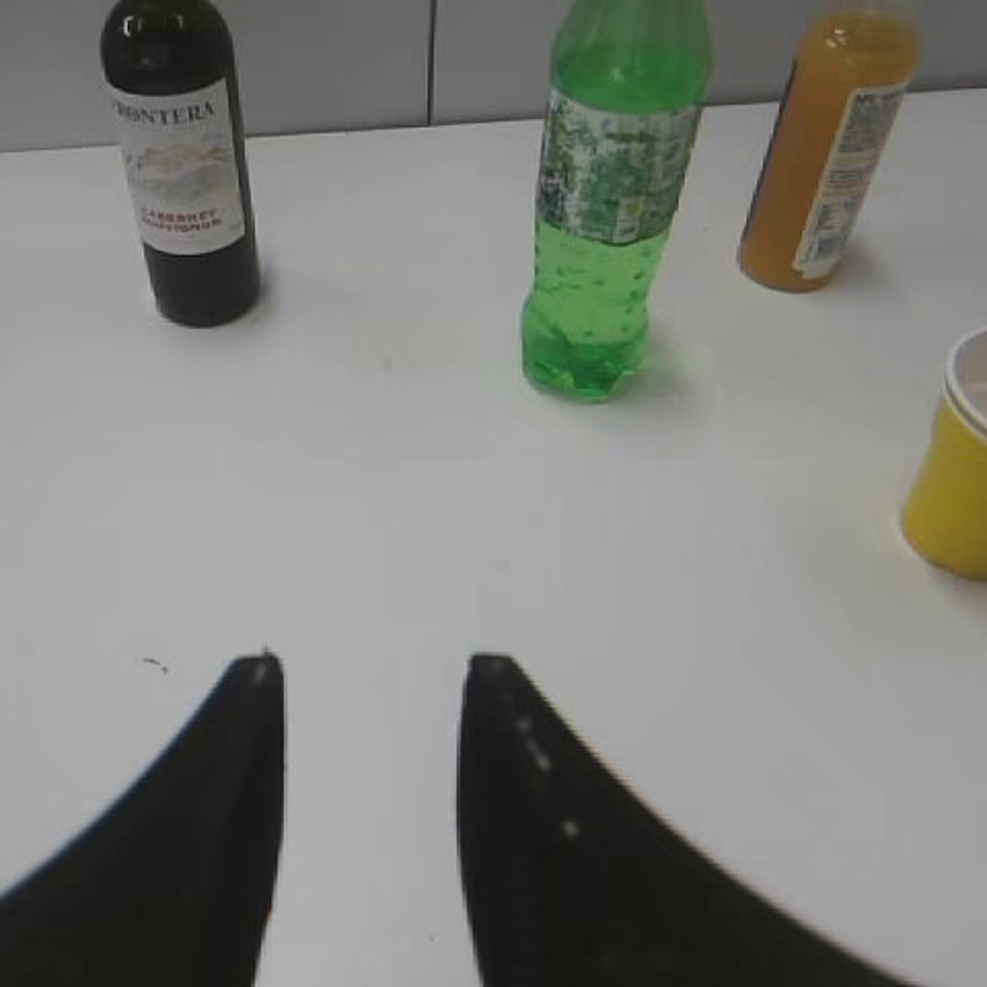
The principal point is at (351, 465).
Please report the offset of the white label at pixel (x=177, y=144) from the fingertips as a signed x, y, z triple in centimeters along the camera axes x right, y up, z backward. (-8.4, 18.3, -35.7)
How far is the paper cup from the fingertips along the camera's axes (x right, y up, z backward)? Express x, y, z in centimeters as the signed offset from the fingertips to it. (23.9, 1.7, -28.8)
